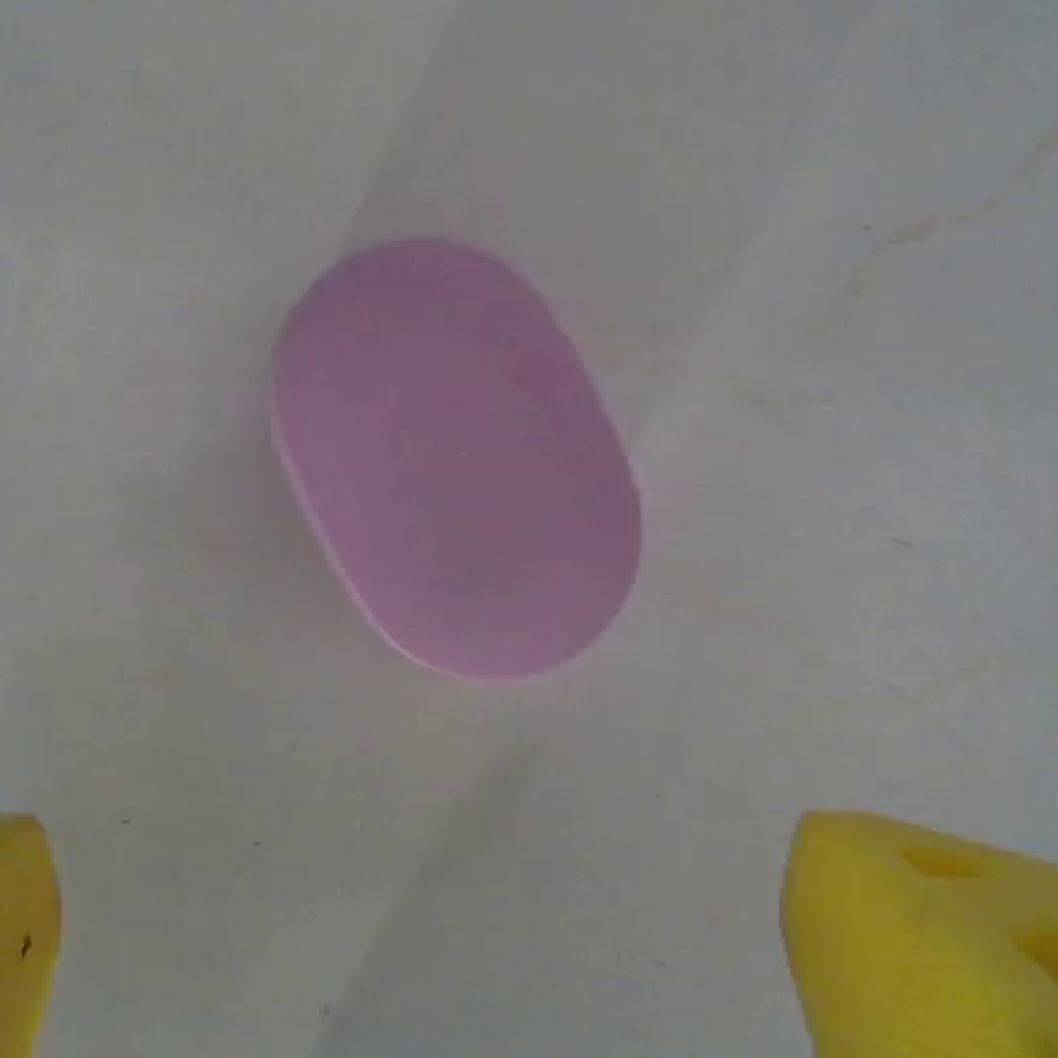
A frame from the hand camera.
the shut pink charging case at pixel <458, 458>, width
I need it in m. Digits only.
0.041

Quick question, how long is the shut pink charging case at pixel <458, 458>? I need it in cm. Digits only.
5.9

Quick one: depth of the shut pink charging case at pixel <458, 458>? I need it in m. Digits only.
0.135

